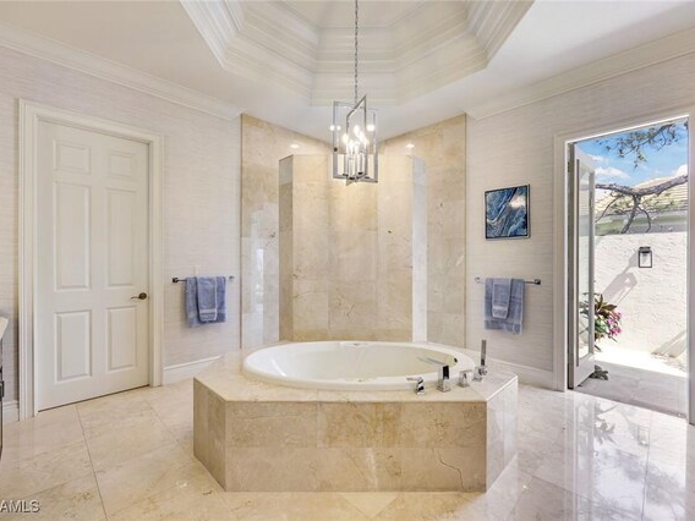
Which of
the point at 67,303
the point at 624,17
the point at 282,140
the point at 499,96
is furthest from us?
the point at 282,140

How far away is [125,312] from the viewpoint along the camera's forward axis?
3.03 m

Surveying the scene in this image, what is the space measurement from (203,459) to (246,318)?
1891 mm

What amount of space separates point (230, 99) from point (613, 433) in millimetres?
4089

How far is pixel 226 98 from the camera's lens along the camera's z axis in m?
3.40

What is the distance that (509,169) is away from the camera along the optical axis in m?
3.35

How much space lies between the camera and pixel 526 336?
3231mm

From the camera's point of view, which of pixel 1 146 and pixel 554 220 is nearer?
pixel 1 146

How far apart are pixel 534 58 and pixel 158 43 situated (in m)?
2.82

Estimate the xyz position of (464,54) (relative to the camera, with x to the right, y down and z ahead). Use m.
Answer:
(0.97, -1.72, 2.95)

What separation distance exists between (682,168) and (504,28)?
3.34 m

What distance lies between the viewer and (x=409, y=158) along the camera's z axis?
9.77ft

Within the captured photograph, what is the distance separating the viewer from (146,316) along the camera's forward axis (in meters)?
3.15

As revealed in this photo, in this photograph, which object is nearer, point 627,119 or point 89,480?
point 89,480

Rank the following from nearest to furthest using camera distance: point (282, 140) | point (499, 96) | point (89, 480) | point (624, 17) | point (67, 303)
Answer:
point (89, 480) → point (624, 17) → point (67, 303) → point (499, 96) → point (282, 140)

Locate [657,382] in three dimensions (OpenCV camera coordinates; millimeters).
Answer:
(2947, 1157, 3371)

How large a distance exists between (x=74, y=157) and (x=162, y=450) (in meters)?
2.28

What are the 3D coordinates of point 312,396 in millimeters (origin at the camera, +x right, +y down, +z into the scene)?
(-171, 667, 1728)

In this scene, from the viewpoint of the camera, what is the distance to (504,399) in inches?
73.5

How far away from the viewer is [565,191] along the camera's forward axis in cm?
301

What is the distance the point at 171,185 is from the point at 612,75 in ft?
12.2

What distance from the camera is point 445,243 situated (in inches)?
151

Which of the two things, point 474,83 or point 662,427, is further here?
point 474,83
